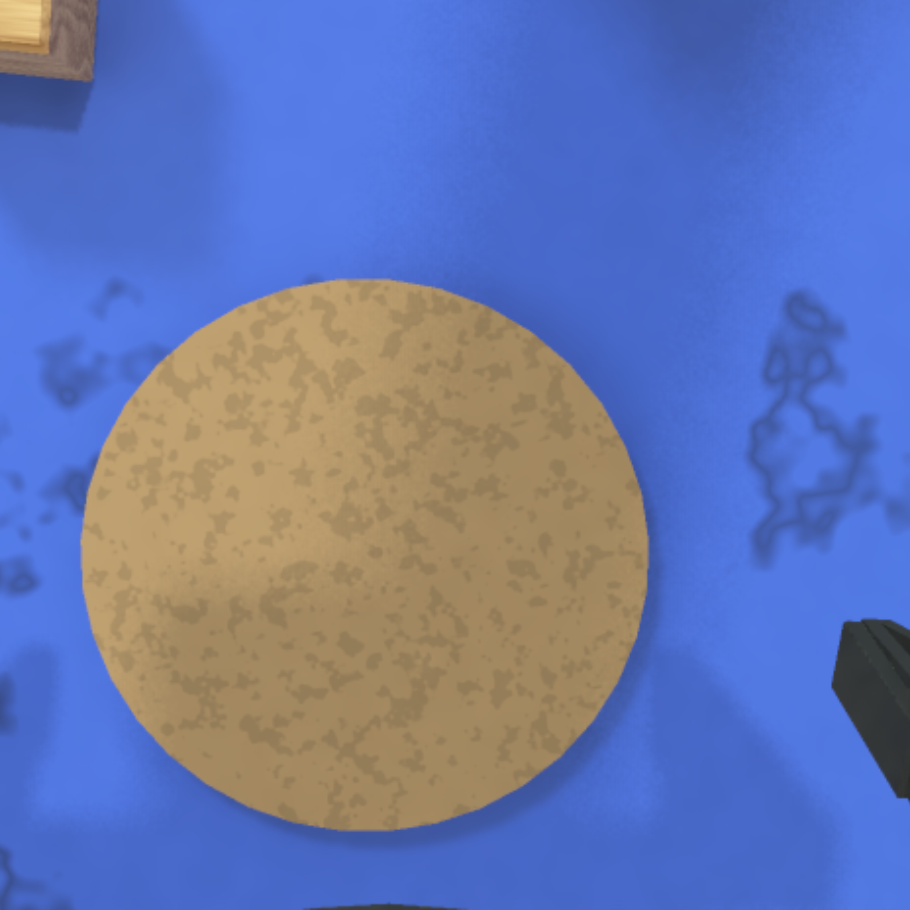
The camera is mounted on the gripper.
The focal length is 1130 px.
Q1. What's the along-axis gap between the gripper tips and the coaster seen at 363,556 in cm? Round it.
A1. Looks like 7 cm.

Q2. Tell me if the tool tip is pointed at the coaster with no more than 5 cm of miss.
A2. Yep

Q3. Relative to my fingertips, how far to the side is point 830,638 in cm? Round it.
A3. Looks like 8 cm right.

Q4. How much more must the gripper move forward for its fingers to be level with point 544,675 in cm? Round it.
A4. 6 cm forward.

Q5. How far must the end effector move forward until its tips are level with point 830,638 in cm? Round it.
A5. Looks like 6 cm.

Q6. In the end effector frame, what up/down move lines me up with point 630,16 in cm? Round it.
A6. 7 cm up in the tool frame.

